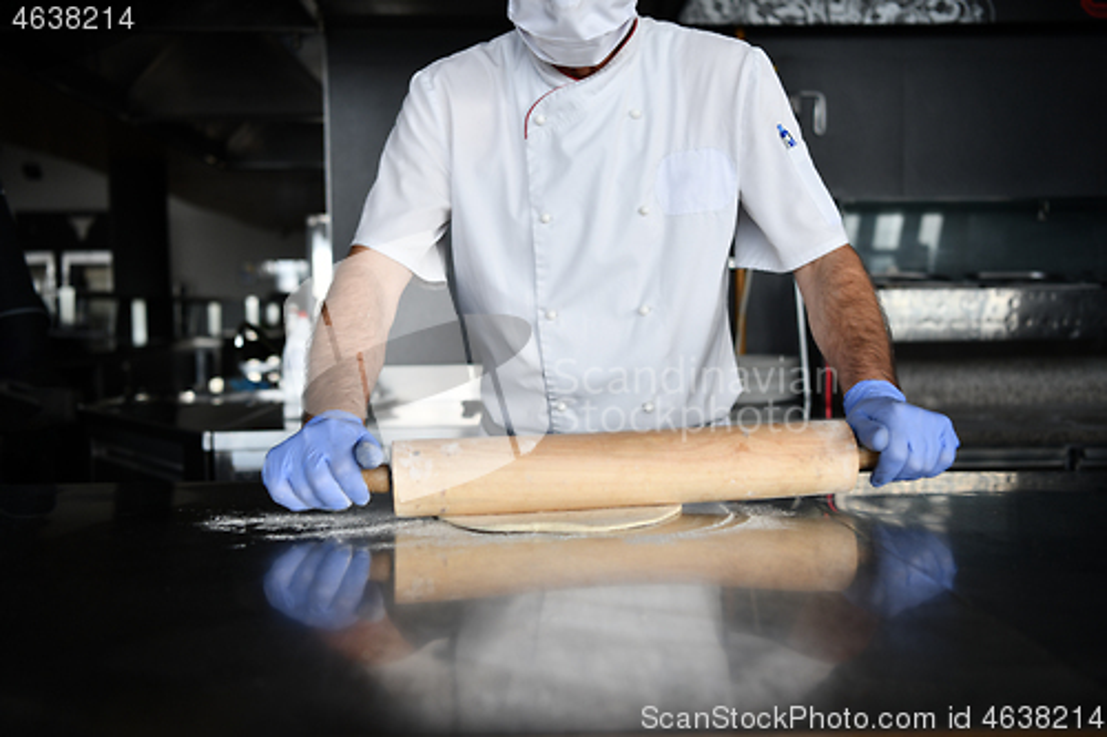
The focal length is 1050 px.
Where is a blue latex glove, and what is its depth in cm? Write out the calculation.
Pixel: (322, 463)
Edges: (269, 490), (375, 439)
Apparent size = sqrt((375 - 269)^2 + (490 - 439)^2) = 118 px
Physical size: about 11.9 cm
Depth = focal length * physical size / apparent size = 1050 * 11.9 / 118 = 105.9 cm
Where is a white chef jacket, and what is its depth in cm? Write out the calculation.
Pixel: (598, 218)
Edges: (359, 226), (837, 213)
Apparent size = sqrt((837 - 359)^2 + (226 - 213)^2) = 478 px
Physical size: about 63.9 cm
Depth = focal length * physical size / apparent size = 1050 * 63.9 / 478 = 140.4 cm
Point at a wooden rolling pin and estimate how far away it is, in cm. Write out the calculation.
Pixel: (621, 470)
Edges: (368, 483), (877, 457)
Apparent size = sqrt((877 - 368)^2 + (483 - 457)^2) = 510 px
Physical size: about 51.1 cm
Depth = focal length * physical size / apparent size = 1050 * 51.1 / 510 = 105.2 cm
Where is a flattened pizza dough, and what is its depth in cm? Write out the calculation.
Pixel: (567, 521)
Edges: (441, 518), (678, 514)
Apparent size = sqrt((678 - 441)^2 + (518 - 514)^2) = 237 px
Physical size: about 24.6 cm
Depth = focal length * physical size / apparent size = 1050 * 24.6 / 237 = 109.0 cm
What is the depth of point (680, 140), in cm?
139.7
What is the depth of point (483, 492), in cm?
103.1
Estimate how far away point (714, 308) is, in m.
1.412
